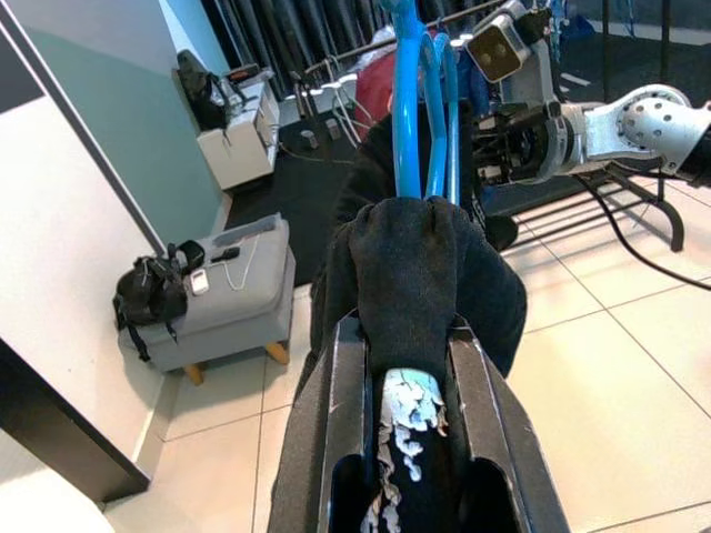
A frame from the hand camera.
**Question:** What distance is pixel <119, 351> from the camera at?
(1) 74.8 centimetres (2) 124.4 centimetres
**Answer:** (2) 124.4 centimetres

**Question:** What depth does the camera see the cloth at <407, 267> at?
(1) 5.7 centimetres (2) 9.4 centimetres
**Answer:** (2) 9.4 centimetres

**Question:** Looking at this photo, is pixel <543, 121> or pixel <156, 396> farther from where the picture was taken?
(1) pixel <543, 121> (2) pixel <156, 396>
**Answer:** (2) pixel <156, 396>

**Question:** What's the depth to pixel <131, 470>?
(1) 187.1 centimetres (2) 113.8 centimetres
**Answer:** (2) 113.8 centimetres

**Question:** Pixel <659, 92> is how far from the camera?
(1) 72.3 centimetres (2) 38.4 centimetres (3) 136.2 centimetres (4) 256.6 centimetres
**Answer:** (2) 38.4 centimetres

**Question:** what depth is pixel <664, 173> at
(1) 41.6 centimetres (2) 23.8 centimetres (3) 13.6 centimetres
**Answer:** (1) 41.6 centimetres

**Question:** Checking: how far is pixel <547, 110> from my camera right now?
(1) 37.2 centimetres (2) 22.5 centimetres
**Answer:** (1) 37.2 centimetres

